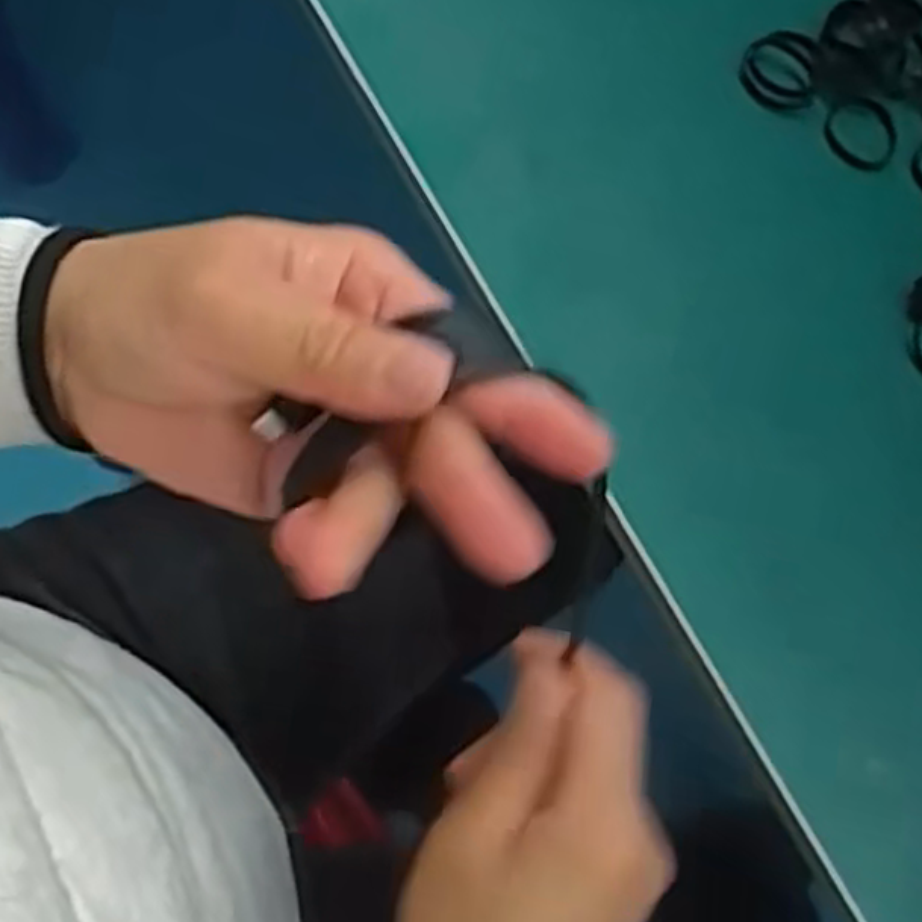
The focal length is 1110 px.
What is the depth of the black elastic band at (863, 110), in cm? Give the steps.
Edges: (859, 96), (859, 170)
True size ≈ 2.6 cm
Size in the image = 170 - 96 = 74 px
Distance from the camera = focal length · true size / size in the image = 1110 · 2.6 / 74 = 39.0 cm
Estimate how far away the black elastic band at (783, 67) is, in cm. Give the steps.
Edges: (778, 30), (779, 114)
True size ≈ 3.0 cm
Size in the image = √((779 - 778)² + (114 - 30)²) = 84 px
Distance from the camera = focal length · true size / size in the image = 1110 · 3.0 / 84 = 39.6 cm
